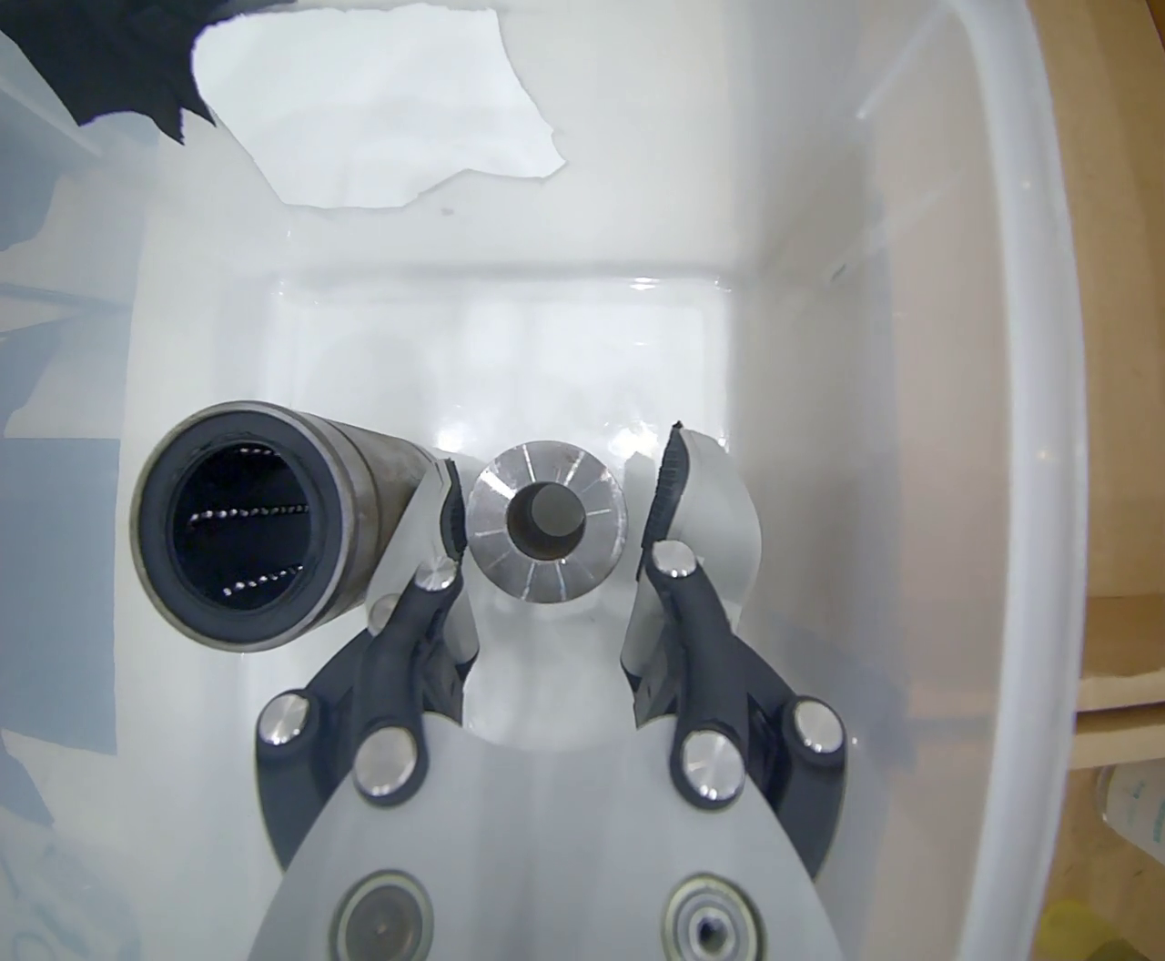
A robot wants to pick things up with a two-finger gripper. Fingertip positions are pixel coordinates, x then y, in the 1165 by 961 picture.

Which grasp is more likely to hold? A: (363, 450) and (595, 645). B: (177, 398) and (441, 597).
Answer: B

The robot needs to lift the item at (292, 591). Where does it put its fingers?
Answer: [[264, 375], [335, 659]]

